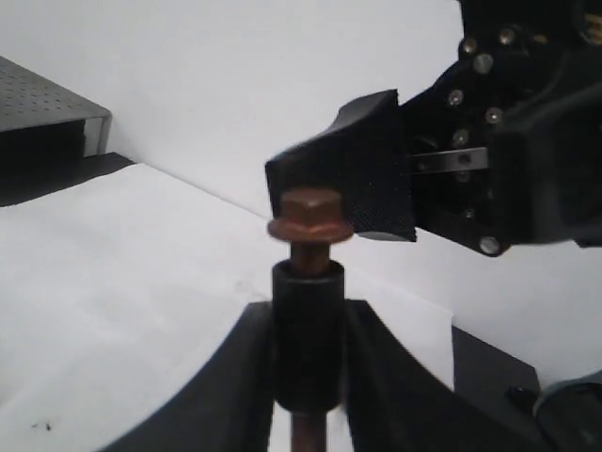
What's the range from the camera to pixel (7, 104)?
0.699 m

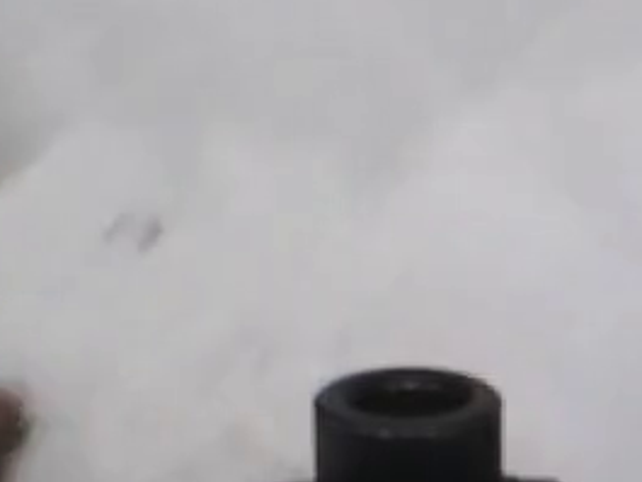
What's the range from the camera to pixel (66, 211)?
0.377 m

